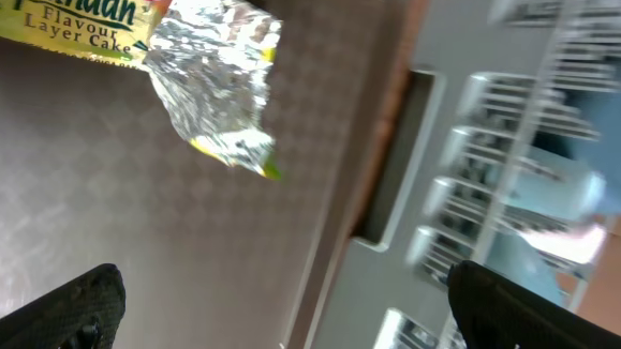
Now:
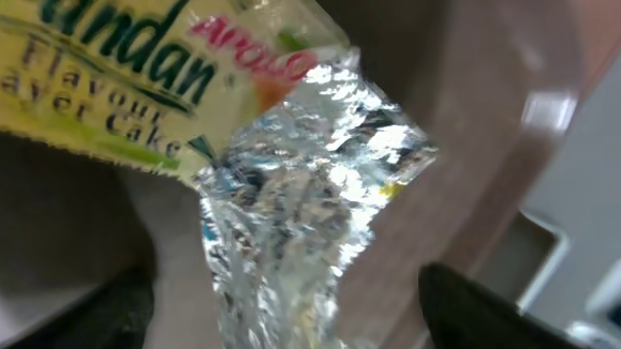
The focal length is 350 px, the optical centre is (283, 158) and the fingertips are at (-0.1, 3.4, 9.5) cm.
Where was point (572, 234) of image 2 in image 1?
[445, 72]
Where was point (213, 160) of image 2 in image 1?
[149, 52]
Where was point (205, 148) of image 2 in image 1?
[143, 46]
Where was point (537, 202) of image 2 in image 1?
[418, 58]
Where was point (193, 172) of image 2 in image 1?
[141, 60]
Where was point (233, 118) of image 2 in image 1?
[151, 28]
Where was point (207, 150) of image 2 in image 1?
[144, 47]
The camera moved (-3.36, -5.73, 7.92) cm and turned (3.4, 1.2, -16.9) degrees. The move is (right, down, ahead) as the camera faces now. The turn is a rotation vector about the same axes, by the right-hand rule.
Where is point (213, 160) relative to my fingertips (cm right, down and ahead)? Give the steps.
Same point in image 1: (149, 52)
Lens distortion: small
Without the rotation = (149, 52) rotated by (-3.4, -1.2, 16.9) degrees = (177, 39)
Parallax in y = 39 - 160 = -121 px
Pixels from centre = 39 - 158 = -119 px
Depth = (focal length × move down - pixels from centre × move ahead) / parallax = (350 × (-5.73) - (-119) × 7.92) / (-121) = (-2005.5 - (-942.48)) / (-121) = -1063.02 / (-121) = 8.8 cm
Right of the camera = (x - centre x) × depth / focal length = (213 - 283) × 8.8 / 350 = -1.8 cm
Down from the camera = (y - centre y) × depth / focal length = (160 - 158) × 8.8 / 350 = 0.1 cm
From the fingertips = (right, down, depth) - fingertips = (-1.8, 0.1, 8.8) - (-0.1, 3.4, 9.5) = (-1.7, -3.3, -0.7) cm
If I closed now, would that point be between the fingertips? no
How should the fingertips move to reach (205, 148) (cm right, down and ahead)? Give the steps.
Same point in image 1: (143, 46)
Lens distortion: small
Without the rotation = (143, 46) rotated by (-3.4, -1.2, 16.9) degrees = (173, 31)
Parallax in y = 31 - 148 = -117 px
Pixels from centre = 31 - 158 = -127 px
Depth = (focal length × move down - pixels from centre × move ahead) / parallax = (350 × (-5.73) - (-127) × 7.92) / (-117) = (-2005.5 - (-1005.84)) / (-117) = -999.66 / (-117) = 8.5 cm
Right of the camera = (x - centre x) × depth / focal length = (205 - 283) × 8.5 / 350 = -1.9 cm
Down from the camera = (y - centre y) × depth / focal length = (148 - 158) × 8.5 / 350 = -0.2 cm
From the fingertips = (right, down, depth) - fingertips = (-1.9, -0.2, 8.5) - (-0.1, 3.4, 9.5) = (-1.8, -3.6, -1.0) cm
If I closed now, would that point be between the fingertips? no
